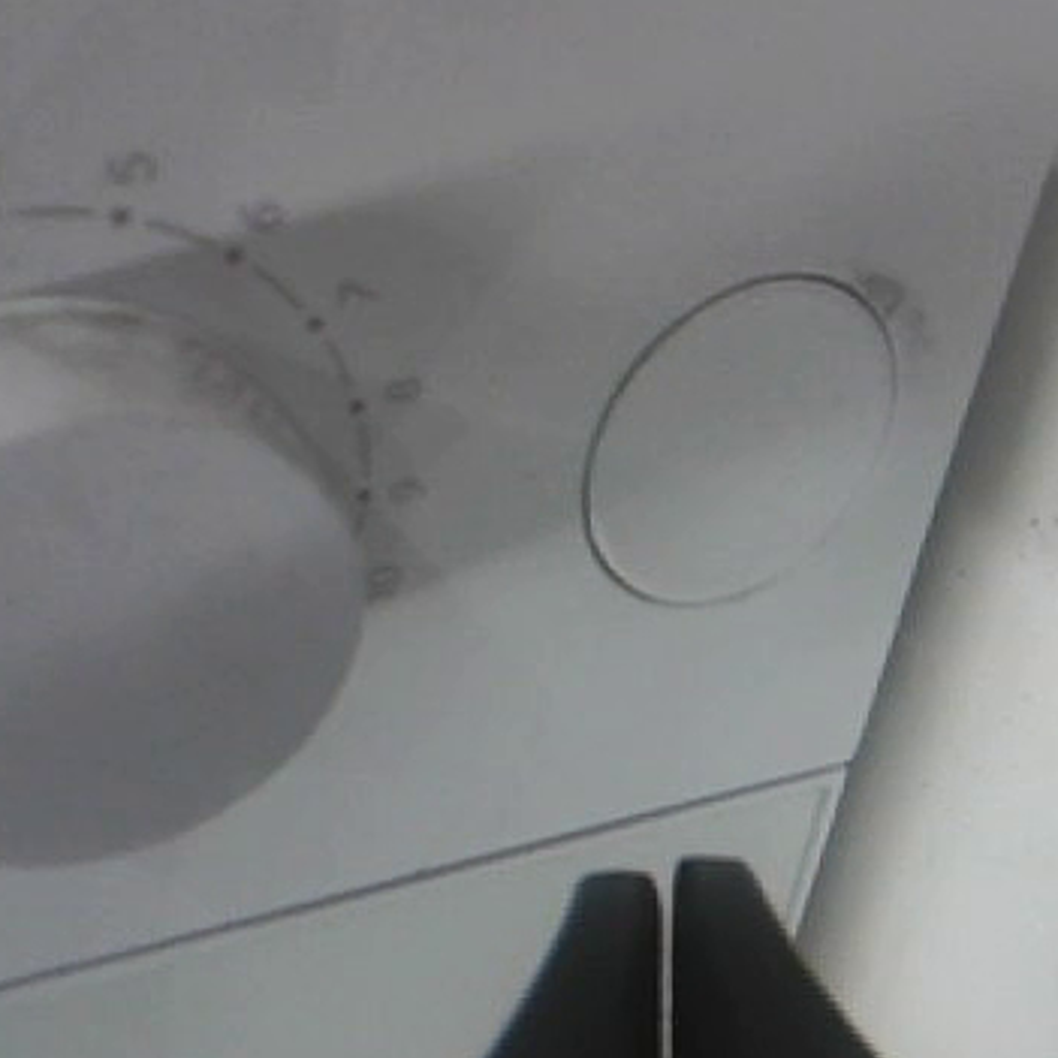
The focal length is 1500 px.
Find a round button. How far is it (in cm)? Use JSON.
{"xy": [739, 441], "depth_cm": 13.7}
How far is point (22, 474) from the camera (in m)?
0.089
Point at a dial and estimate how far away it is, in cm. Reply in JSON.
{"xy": [58, 625], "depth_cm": 9.4}
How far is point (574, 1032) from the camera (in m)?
0.090
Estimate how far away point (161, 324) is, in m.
0.102
